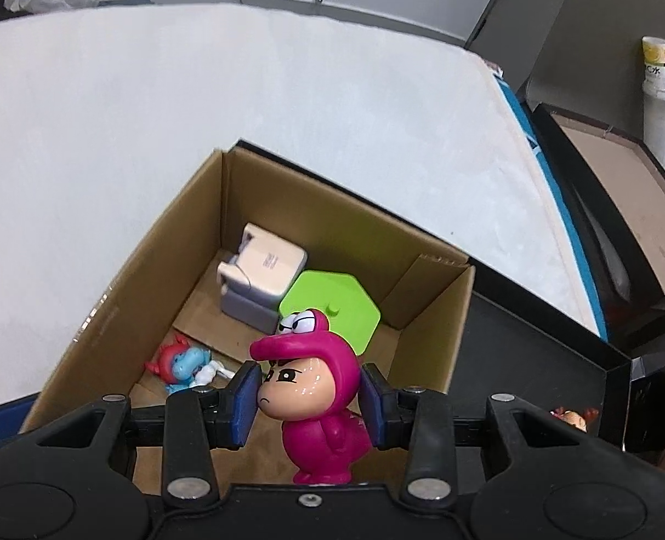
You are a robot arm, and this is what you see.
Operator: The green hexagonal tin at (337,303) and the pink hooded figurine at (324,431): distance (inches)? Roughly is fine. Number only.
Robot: 4
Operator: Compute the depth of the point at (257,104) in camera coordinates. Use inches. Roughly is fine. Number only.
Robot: 15
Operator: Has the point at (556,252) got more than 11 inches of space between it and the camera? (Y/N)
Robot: Y
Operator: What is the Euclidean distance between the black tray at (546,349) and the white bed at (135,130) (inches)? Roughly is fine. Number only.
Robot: 17
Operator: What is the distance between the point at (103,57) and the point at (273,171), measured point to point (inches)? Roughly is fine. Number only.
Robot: 13
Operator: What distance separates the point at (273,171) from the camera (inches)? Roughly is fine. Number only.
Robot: 8
